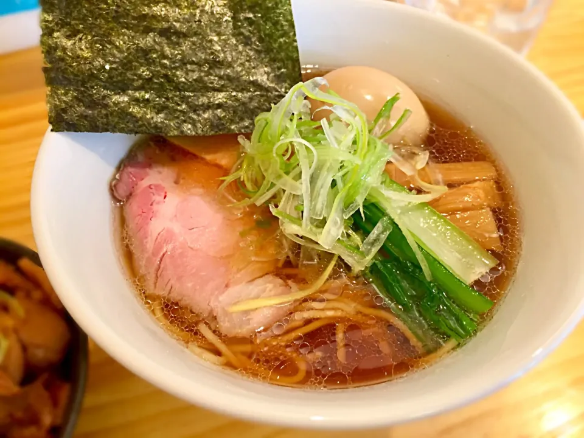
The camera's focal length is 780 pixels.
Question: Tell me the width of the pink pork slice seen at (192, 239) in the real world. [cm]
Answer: 5.4 cm.

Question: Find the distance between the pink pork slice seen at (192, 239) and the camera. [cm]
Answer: 33.0 cm.

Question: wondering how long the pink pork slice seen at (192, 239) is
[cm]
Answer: 9.1 cm.

